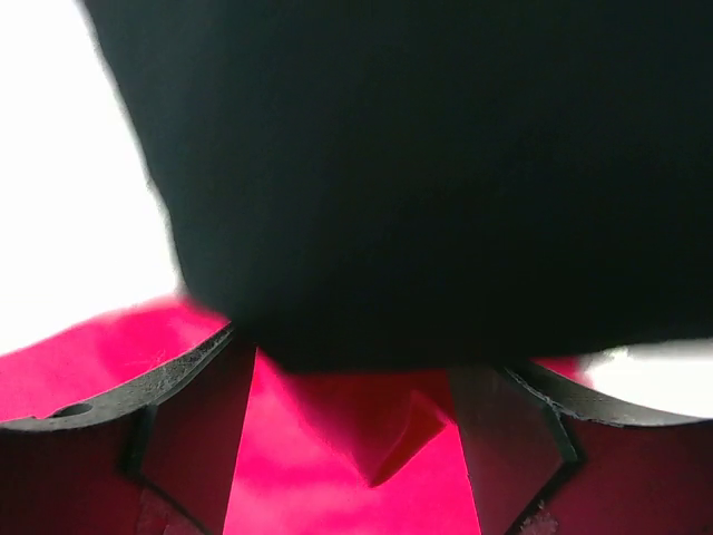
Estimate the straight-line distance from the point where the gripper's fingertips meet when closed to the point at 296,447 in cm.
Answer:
10.3

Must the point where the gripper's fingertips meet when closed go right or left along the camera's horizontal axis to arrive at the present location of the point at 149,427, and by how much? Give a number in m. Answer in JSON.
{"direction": "left", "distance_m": 0.033}

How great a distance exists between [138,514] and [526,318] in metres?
0.085

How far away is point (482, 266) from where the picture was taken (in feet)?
0.324

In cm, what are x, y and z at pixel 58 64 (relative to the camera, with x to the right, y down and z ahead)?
(-17.6, -12.2, 25.6)

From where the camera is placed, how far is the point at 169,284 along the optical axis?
24.3cm

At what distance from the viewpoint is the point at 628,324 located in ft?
0.308

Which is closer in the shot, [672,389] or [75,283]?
[672,389]

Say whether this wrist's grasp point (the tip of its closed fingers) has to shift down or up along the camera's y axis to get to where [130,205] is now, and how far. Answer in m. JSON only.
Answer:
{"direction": "up", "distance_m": 0.057}

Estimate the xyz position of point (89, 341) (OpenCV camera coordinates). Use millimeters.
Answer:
(-171, 47, 279)

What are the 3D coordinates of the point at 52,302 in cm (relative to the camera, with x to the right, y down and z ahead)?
(-20.6, 2.3, 29.4)

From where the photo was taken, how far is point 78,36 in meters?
0.245

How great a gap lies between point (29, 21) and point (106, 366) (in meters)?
0.215

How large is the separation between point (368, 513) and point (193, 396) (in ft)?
0.489

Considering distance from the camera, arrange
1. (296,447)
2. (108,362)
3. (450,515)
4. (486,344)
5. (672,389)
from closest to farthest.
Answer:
(486,344), (672,389), (450,515), (296,447), (108,362)

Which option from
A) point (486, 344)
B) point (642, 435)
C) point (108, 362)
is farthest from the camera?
point (108, 362)

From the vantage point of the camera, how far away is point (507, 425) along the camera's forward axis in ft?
0.295

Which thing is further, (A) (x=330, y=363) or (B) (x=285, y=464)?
(B) (x=285, y=464)

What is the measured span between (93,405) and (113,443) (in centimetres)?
2.0

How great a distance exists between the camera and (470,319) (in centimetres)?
10.2

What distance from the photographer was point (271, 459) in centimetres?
22.5

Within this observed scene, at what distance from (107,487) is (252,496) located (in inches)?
7.87

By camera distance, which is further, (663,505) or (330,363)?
(330,363)

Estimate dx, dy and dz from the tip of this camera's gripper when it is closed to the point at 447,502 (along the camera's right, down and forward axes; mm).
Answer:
(42, 80, 37)

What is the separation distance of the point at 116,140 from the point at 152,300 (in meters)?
0.093

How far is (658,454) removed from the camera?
1.84 inches

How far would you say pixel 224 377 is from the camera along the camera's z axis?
0.372 feet
